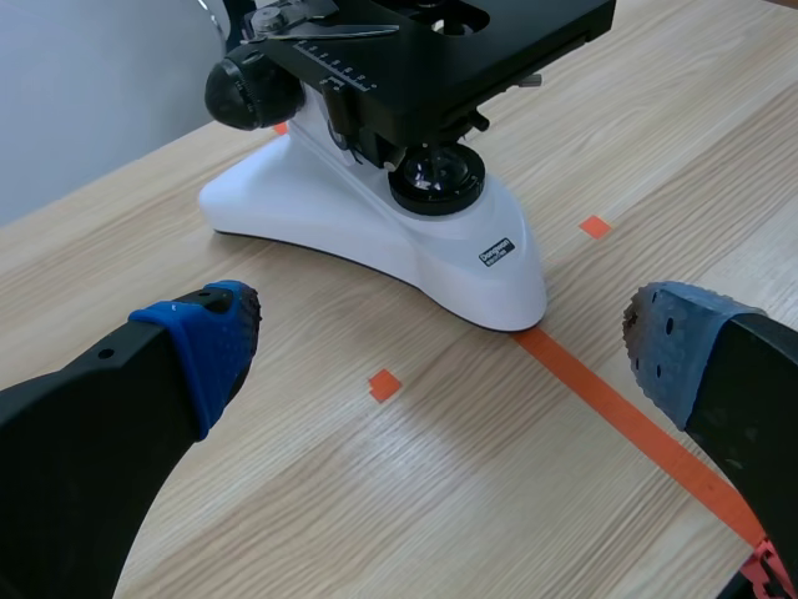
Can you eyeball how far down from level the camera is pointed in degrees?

53

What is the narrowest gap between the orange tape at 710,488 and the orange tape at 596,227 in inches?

4.0

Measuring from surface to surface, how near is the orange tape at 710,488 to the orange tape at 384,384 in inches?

3.4

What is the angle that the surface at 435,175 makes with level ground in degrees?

20

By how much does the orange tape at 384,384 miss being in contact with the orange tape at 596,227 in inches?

7.7

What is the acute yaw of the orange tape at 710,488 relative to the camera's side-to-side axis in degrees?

52

